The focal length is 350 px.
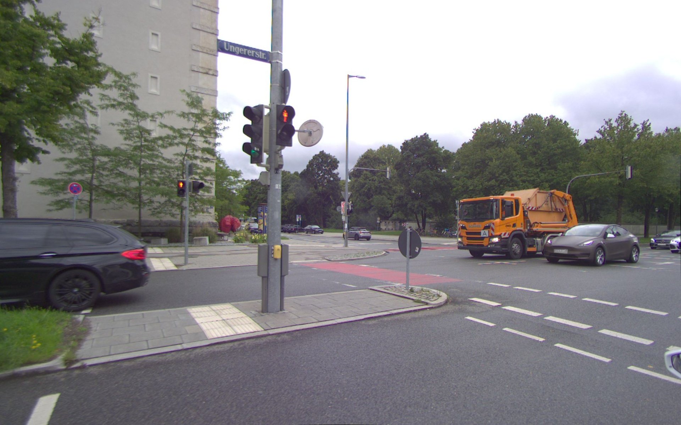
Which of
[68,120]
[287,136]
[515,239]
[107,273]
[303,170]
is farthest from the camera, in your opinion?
[303,170]

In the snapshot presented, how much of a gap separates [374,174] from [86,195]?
50.4 m

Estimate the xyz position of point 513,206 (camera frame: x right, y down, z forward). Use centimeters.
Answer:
(774, -38, 1589)

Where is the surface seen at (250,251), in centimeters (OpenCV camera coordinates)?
(-456, 173, 1713)

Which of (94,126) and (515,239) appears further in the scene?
(94,126)

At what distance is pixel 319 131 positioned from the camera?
5.71 m

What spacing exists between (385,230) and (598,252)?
1550 inches

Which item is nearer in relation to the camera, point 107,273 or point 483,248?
point 107,273

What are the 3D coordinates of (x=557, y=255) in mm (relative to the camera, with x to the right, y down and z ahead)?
(9104, 1652, 14863)

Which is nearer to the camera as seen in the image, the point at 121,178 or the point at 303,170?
the point at 121,178

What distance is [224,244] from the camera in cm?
2053

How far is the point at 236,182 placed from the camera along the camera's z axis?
3437 cm

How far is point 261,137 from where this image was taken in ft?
18.5

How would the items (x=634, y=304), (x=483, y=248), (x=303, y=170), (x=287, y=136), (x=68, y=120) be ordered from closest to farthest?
(x=287, y=136)
(x=634, y=304)
(x=483, y=248)
(x=68, y=120)
(x=303, y=170)

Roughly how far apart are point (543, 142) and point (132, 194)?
41.9m

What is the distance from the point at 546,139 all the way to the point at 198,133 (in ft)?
138

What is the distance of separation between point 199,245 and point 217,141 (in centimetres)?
644

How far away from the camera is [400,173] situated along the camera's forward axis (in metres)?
49.5

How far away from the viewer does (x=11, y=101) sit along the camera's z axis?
1189 centimetres

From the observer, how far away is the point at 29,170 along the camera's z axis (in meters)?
20.0

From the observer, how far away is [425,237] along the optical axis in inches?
1515

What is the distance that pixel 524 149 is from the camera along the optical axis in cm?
4666

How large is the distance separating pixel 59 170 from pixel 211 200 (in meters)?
9.04
